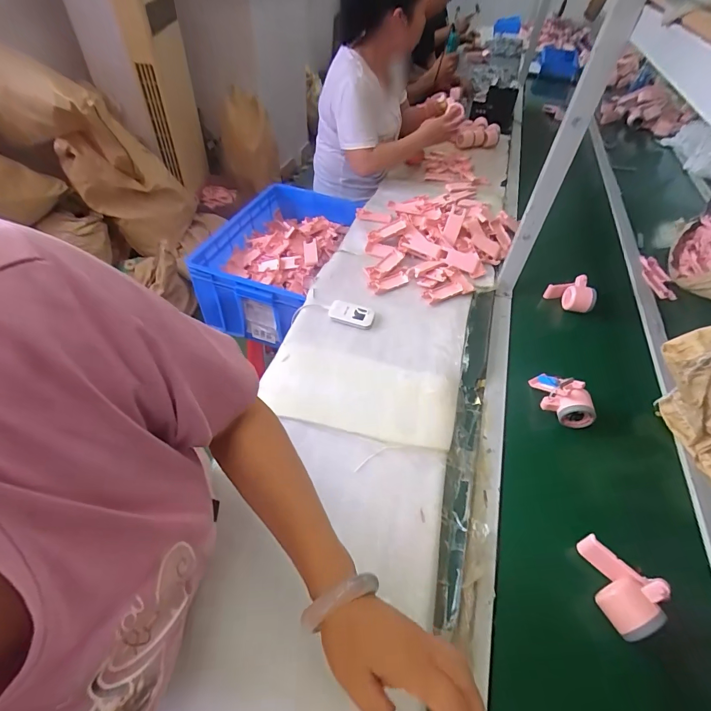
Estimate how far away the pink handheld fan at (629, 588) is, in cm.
50.3
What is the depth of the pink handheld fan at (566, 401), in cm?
70.5
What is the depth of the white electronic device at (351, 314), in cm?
83.5
